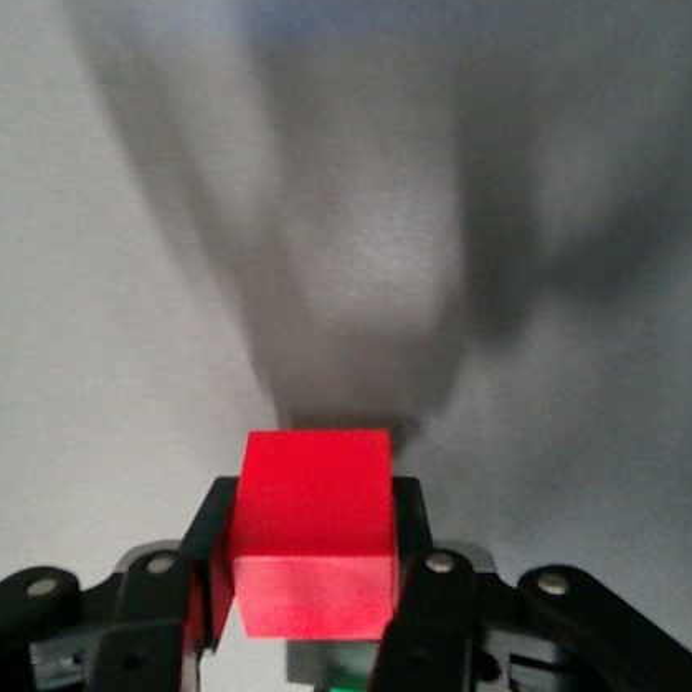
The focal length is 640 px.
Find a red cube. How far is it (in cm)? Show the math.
Location: (312, 550)
Opposite edges: (312, 431), (312, 638)
Size in pixels = 638 - 431 = 207 px
True size ≈ 4.5 cm
Distance = focal length * true size / size in pixels = 640 * 4.5 / 207 = 13.9 cm
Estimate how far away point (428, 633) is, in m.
0.09
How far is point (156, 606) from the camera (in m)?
0.10
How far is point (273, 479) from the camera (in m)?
0.14
